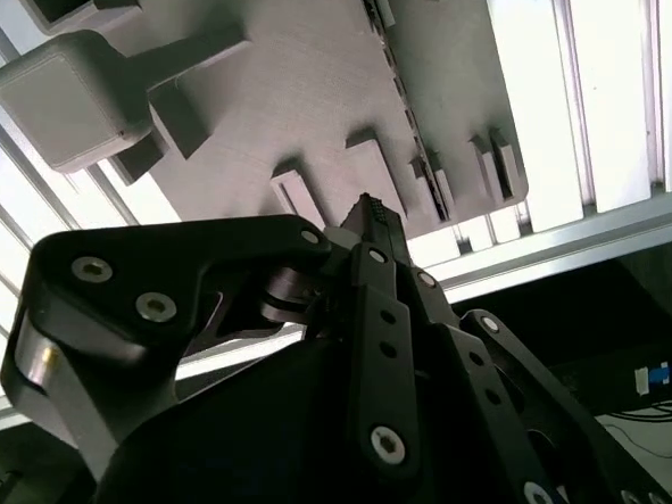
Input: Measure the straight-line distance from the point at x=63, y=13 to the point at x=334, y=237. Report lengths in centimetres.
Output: ~17.7 cm
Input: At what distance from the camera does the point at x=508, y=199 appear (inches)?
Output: ~9.7 in
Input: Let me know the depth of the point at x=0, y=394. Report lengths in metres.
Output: ~0.399 m
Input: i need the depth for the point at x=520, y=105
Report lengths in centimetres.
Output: ~24.6 cm
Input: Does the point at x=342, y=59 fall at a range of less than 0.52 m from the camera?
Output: Yes
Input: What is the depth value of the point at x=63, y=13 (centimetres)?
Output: ~20.4 cm
